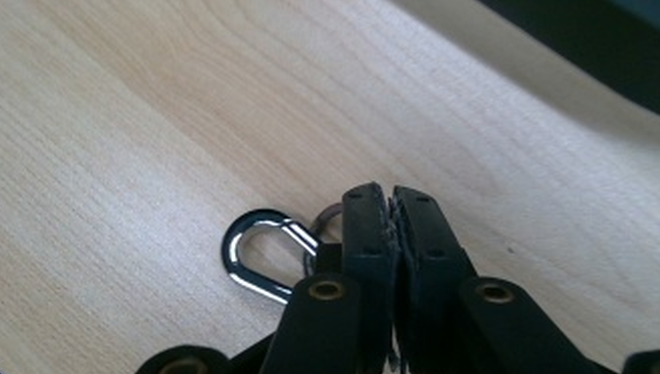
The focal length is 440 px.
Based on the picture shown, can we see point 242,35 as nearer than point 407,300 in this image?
No

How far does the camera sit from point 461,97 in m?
0.13

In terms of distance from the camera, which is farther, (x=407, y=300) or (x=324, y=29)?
(x=324, y=29)

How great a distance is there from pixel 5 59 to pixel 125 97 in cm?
4.7

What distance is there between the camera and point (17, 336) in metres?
0.14

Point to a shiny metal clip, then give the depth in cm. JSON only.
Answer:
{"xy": [260, 256], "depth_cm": 13.0}

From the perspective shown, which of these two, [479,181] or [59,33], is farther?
[59,33]

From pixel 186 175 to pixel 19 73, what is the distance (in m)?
0.07

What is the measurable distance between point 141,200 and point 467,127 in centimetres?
10.2

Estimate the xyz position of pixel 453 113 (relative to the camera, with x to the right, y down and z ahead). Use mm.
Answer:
(37, -22, 130)

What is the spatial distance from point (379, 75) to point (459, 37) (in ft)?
0.09

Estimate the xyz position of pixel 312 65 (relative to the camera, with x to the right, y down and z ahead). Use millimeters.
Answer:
(-5, -38, 138)

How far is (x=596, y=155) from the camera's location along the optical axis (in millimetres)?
122

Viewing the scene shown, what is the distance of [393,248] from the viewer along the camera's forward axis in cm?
8.5

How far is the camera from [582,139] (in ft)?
0.41

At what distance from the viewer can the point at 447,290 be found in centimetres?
7.6

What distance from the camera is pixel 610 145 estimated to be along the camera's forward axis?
0.401ft

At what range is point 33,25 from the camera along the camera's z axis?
6.07 inches
